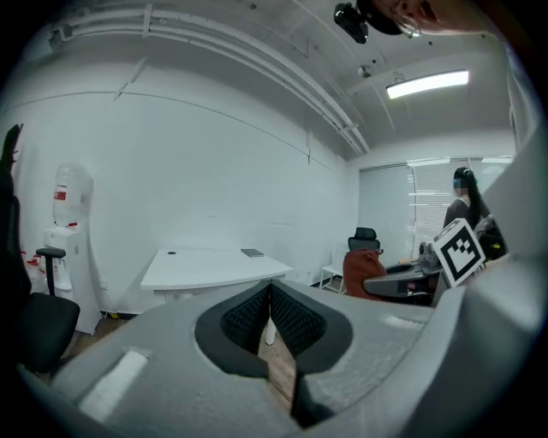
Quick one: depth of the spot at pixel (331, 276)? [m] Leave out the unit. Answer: 2.234
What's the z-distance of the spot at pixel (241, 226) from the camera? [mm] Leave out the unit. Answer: 1305
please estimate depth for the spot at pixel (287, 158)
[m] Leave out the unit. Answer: 1.655
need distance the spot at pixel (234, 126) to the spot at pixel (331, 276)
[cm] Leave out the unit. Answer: 283.8
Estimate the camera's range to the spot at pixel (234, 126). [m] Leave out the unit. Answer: 1.213
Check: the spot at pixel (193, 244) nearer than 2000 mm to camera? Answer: yes
